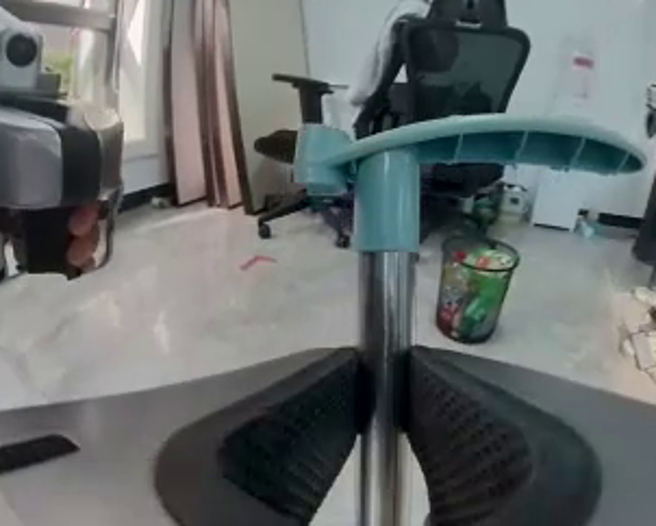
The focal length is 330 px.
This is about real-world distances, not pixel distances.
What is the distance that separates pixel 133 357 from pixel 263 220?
0.93 metres

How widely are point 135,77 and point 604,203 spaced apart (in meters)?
3.41

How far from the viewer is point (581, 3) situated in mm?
1392

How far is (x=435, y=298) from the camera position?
1.27 m

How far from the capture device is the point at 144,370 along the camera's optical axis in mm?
863

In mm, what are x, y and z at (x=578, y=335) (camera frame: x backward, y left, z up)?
(-1040, -913, -321)

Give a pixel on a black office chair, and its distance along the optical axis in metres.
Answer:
(452, 96), 1.216 metres

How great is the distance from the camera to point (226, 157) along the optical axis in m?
1.85

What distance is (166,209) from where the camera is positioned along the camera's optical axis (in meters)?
1.87

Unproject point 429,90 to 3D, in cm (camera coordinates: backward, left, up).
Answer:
(-123.2, -42.9, 73.7)

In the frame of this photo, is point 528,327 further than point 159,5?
No

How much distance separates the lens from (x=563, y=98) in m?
1.71

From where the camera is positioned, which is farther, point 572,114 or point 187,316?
point 572,114

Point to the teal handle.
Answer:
(465,142)

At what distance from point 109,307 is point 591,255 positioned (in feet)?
7.70

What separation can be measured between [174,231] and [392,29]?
1420 mm

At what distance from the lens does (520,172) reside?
2.02 m

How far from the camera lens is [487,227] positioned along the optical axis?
1.95 m
